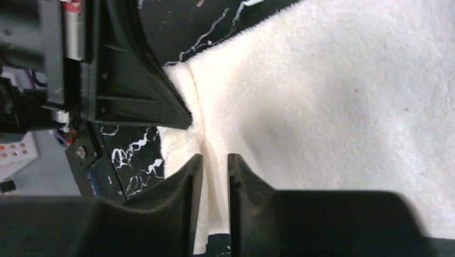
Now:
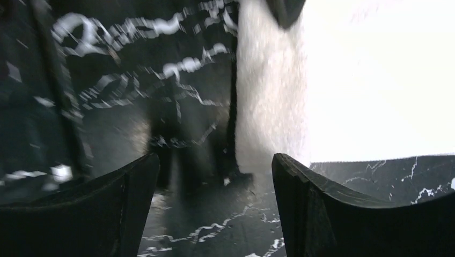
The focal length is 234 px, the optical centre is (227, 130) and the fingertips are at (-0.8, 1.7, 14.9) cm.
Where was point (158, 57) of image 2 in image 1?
[144, 162]
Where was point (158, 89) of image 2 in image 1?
[148, 180]
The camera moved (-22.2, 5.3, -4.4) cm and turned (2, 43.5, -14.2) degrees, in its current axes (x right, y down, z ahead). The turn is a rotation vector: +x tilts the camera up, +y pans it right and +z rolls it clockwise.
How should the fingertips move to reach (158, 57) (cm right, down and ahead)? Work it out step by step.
Same point in image 1: (144, 162)
Lens distortion: small
Without the rotation = (144, 162) rotated by (-2, -43.5, 14.2) degrees = (-252, 126)
Disparity in x = -252 - 158 = -410 px
Pixels from centre = -252 - 227 = -479 px
Depth = (focal length * move right - pixels from centre * move ahead) / disparity = (234 * (-22.2) - (-479) * (-4.4)) / (-410) = (-5194.8 - 2107.6) / (-410) = -7302.4 / (-410) = 17.8 cm
Right of the camera ≈ -5.4 cm
Down from the camera ≈ -5.6 cm
Offset = (right, down, depth) - fingertips = (-5.4, -5.6, 17.8) - (-0.8, 1.7, 14.9) = (-4.6, -7.3, 2.9) cm
Would closing now pinch that exact spot? no
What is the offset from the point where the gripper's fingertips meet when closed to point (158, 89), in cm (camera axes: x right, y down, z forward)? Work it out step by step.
Same point in image 1: (148, 180)
Lens distortion: small
Without the rotation = (148, 180) rotated by (-2, -43.5, 14.2) degrees = (-252, 165)
Disparity in x = -252 - 158 = -410 px
Pixels from centre = -252 - 227 = -479 px
Depth = (focal length * move right - pixels from centre * move ahead) / disparity = (234 * (-22.2) - (-479) * (-4.4)) / (-410) = (-5194.8 - 2107.6) / (-410) = -7302.4 / (-410) = 17.8 cm
Right of the camera = (x - centre x) * depth / focal length = (158 - 227) * 17.8 / 234 = -5.2 cm
Down from the camera = (y - centre y) * depth / focal length = (89 - 130) * 17.8 / 234 = -3.1 cm
Offset = (right, down, depth) - fingertips = (-5.2, -3.1, 17.8) - (-0.8, 1.7, 14.9) = (-4.4, -4.8, 2.9) cm
Would closing now pinch that exact spot? no
